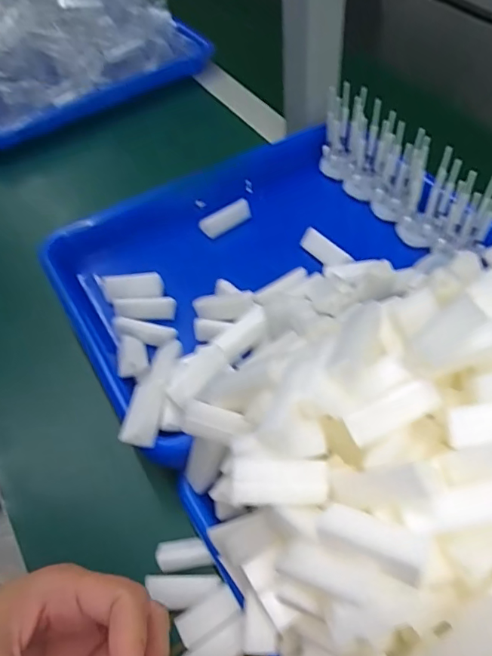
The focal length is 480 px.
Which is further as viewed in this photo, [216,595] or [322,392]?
[216,595]

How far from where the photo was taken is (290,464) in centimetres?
21.8

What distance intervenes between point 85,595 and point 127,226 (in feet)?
1.08

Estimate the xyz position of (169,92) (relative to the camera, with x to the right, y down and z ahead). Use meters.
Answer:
(-0.103, -0.317, 0.722)

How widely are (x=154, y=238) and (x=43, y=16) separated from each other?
0.43 m

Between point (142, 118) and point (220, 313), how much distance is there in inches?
15.84

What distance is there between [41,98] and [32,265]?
21.0 cm

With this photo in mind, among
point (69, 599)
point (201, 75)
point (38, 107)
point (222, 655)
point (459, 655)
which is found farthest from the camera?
point (201, 75)

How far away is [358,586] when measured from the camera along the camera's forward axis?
0.590 ft

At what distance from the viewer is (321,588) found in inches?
7.33

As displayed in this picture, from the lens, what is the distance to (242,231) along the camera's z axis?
1.566 feet

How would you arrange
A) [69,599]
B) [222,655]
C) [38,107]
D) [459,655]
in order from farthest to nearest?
1. [38,107]
2. [222,655]
3. [69,599]
4. [459,655]

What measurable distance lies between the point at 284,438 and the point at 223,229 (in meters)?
0.28

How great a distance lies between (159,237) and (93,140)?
26.2 centimetres

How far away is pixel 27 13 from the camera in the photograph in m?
0.70

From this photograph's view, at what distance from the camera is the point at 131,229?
0.46 metres

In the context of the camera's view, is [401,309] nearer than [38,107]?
Yes

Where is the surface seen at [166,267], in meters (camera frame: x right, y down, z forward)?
(-0.075, -0.055, 0.479)

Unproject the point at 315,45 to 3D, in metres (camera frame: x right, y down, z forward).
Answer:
(0.067, -0.263, 0.499)

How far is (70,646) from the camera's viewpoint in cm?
22.1

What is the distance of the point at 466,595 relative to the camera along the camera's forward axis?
7.28 inches

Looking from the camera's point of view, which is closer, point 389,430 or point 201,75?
point 389,430

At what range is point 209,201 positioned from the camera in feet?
1.61
